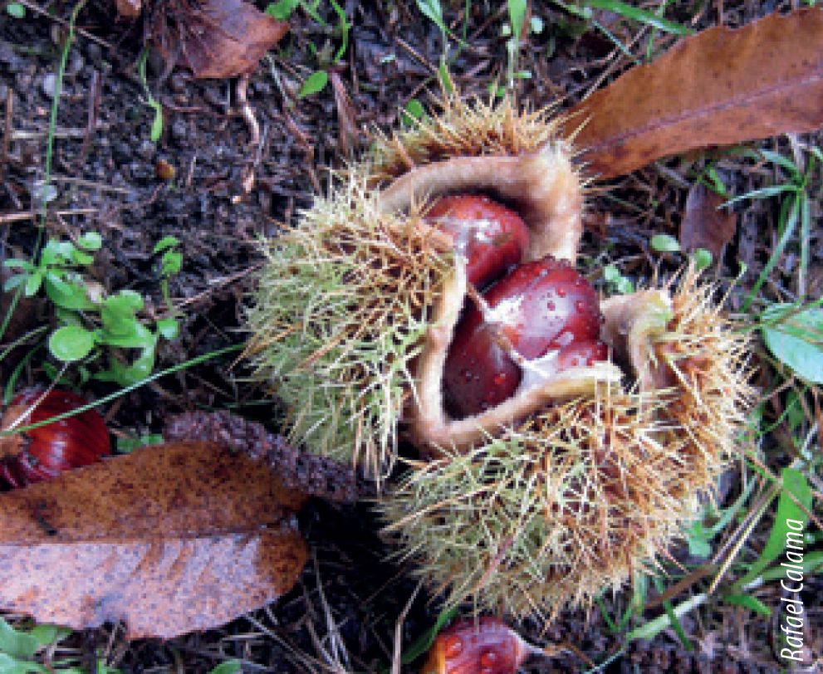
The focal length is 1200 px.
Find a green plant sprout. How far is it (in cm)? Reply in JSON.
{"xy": [150, 98], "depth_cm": 23.0}
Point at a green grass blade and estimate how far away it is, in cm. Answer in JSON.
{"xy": [781, 522], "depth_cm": 24.7}
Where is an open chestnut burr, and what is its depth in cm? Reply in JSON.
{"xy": [531, 443], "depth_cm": 18.8}
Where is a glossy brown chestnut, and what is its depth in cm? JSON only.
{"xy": [525, 329], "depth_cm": 19.6}
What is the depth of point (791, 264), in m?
0.279
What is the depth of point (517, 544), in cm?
19.2
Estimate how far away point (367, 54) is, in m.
0.252
